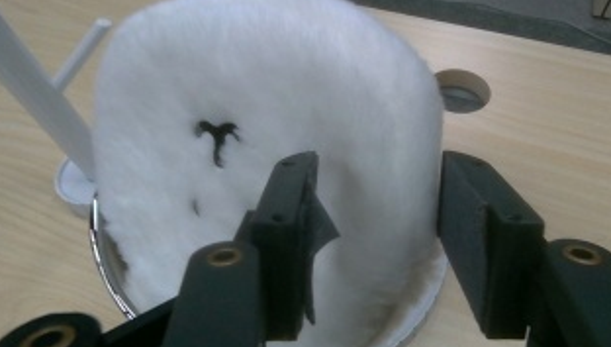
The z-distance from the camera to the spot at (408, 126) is 4.0 in.
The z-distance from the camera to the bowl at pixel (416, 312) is 8.5 in.
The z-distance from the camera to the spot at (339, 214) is 4.0 in.
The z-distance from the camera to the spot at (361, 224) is 4.2 in.
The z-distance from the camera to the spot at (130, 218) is 6.8 in.
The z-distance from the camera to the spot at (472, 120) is 11.9 in.
